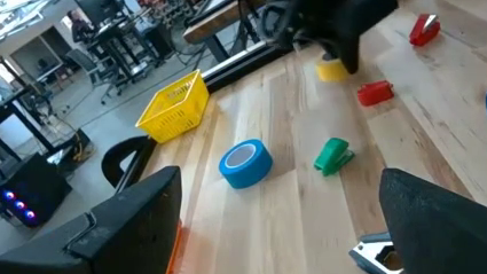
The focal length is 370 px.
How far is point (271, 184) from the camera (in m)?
0.368
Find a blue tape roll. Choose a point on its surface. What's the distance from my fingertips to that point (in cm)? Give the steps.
Where the fingertips would meet: at (284, 192), depth ≈ 11.0 cm
Blue tape roll: at (245, 163), depth ≈ 39.1 cm
Forward = object depth − fingertip depth = 39.1 − 11.0 = 28.1 cm
Right of the fingertips ≈ -1.4 cm
Down from the fingertips ≈ 1.9 cm
Total distance = √(forward² + right² + down²) = √(28.1² + (-1.4)² + 1.9²) = 28.2 cm
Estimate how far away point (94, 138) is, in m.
3.526
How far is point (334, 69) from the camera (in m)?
0.479
